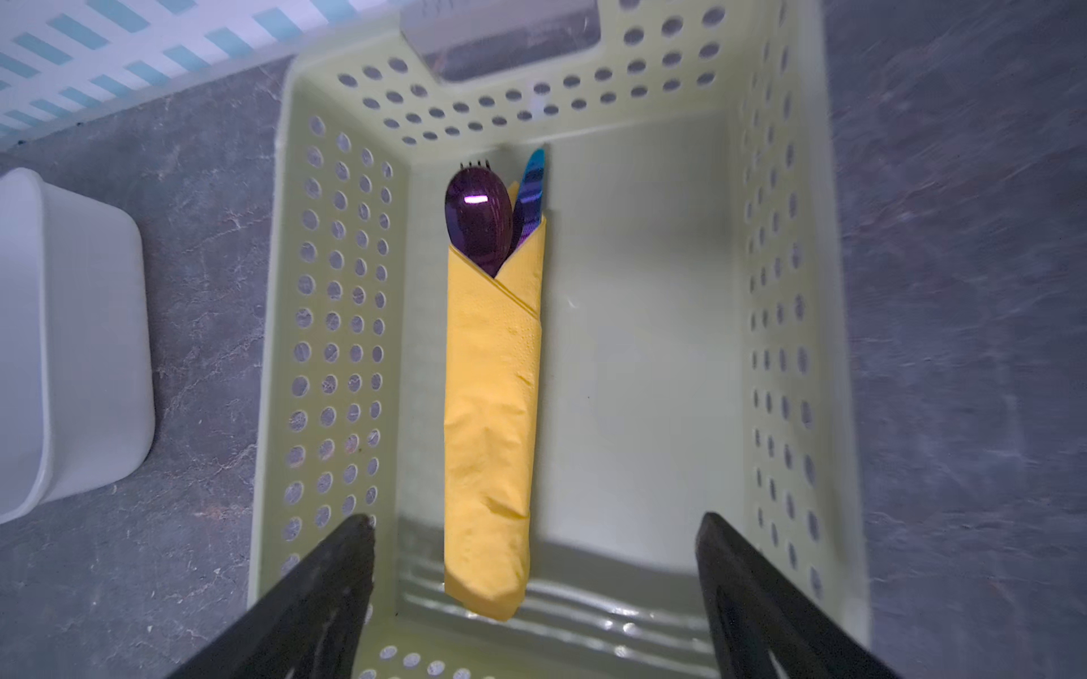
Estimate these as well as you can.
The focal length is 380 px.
Point to the pale green perforated basket. Format: JSON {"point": [341, 329]}
What's the range from the camera to the paper napkin? I need it in millimetres. A rough figure will do. Format: JSON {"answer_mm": 201}
how wide would u say the purple spoon bowl is
I need it in millimetres. A rough figure will do. Format: JSON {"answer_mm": 37}
